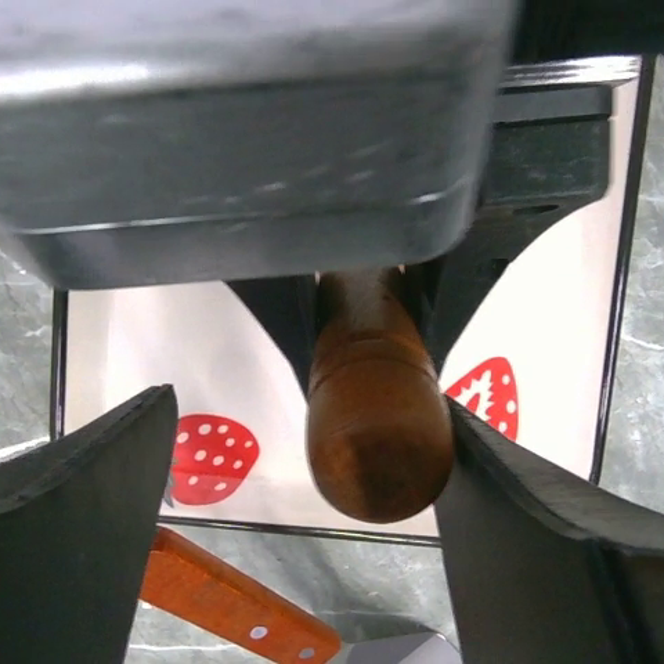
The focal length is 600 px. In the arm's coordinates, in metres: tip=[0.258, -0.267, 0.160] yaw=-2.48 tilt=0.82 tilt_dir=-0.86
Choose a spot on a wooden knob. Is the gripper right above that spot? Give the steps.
Wooden knob: at (379, 422)
Where the gripper would land: (326, 351)
Gap right in the picture ≈ 0.019 m
Gap up in the picture ≈ 0.004 m
Picture right, in the arm's axes = (cos(yaw), sin(yaw)) = (cos(-2.48), sin(-2.48)) = (-0.789, -0.614)
Picture up, in the arm's axes = (-sin(yaw), cos(yaw)) = (0.614, -0.789)
Move = gap right × picture right + gap up × picture up = 0.019 × (-0.789, -0.614) + 0.004 × (0.614, -0.789) = (-0.013, -0.015) m
Goal = tip + move = (0.258, -0.267) + (-0.013, -0.015) = (0.245, -0.282) m
Distance to move = √((-0.013)² + (-0.015)²) = 0.01985 m
Lined up (within 0.02 m)? 0.01985 < 0.02, so yes
